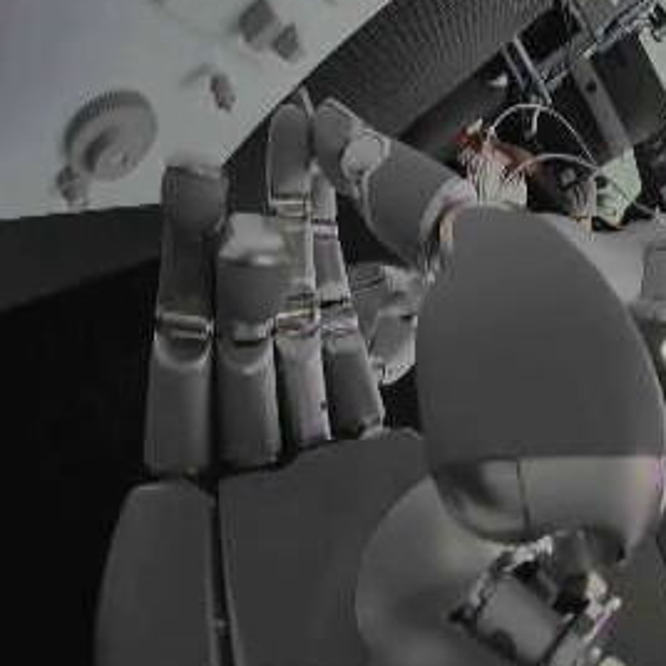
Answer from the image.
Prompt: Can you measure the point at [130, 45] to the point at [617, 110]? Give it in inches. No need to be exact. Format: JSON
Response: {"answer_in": 56}

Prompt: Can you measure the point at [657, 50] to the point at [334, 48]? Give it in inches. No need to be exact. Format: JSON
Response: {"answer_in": 137}

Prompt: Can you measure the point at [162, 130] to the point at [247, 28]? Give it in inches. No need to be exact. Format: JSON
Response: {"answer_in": 4}

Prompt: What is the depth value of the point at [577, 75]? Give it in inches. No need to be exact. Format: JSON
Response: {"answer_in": 32}

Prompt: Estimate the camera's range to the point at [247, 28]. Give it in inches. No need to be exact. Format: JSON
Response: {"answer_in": 6}

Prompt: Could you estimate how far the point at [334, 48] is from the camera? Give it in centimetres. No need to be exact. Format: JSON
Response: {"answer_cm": 25}

